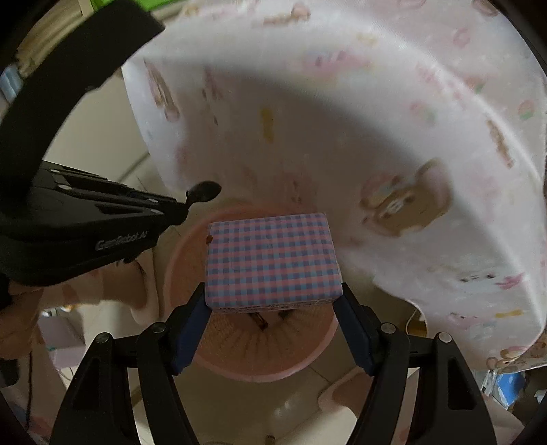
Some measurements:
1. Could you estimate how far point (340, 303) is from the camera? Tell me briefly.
It's about 3.9 inches away.
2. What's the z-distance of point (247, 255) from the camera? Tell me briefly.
4.2 inches from the camera.
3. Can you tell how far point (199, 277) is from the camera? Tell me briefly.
Somewhere near 13.5 inches.
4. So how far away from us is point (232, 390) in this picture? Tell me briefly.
15.5 inches or so.
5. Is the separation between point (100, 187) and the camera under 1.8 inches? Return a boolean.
false
